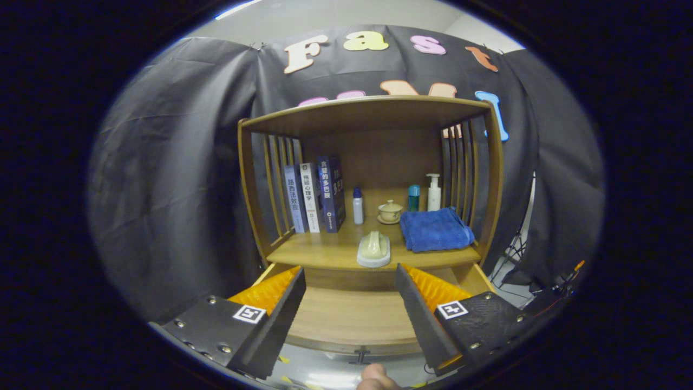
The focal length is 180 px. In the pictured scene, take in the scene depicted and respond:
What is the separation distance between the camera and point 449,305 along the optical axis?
6.8cm

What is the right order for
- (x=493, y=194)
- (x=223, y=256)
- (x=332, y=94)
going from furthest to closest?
1. (x=332, y=94)
2. (x=223, y=256)
3. (x=493, y=194)

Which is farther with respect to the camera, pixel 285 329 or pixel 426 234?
pixel 426 234

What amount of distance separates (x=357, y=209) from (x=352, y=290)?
312 millimetres

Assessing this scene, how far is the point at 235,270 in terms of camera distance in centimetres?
60.5

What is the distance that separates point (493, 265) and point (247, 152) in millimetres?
1512

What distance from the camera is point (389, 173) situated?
2.173 ft

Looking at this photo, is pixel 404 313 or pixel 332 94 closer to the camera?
pixel 404 313

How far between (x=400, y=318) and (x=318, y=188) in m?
0.495

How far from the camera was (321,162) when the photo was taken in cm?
51.7

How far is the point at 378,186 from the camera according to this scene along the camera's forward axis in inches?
26.84

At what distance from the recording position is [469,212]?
408 mm

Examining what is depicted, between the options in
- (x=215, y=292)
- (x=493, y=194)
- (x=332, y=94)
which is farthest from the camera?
(x=332, y=94)

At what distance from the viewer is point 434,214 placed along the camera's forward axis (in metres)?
0.507

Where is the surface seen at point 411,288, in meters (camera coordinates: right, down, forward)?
(0.043, 0.070, 0.106)

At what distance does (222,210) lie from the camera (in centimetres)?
58.7

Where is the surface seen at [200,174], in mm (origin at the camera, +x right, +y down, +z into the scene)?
(-536, -116, 456)

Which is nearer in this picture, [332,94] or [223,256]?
[223,256]

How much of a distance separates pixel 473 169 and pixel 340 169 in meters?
0.458

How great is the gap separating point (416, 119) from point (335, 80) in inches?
19.42

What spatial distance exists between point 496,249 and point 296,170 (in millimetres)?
1222

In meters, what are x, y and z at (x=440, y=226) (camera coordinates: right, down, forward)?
(0.240, 0.072, 0.423)

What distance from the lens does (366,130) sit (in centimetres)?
61.6
